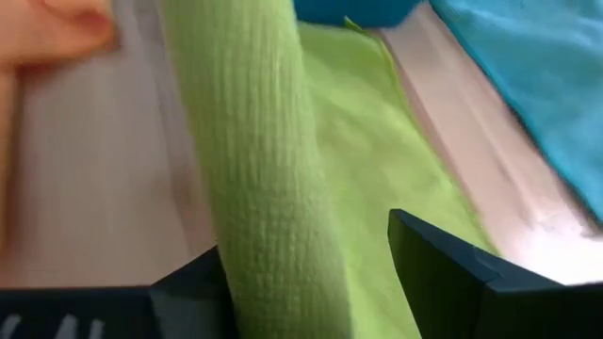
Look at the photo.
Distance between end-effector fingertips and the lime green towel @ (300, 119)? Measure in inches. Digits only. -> 2.2
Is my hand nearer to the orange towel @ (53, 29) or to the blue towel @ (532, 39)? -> orange towel
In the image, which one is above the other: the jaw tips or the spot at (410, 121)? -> the spot at (410, 121)
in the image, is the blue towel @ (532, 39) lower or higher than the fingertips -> higher
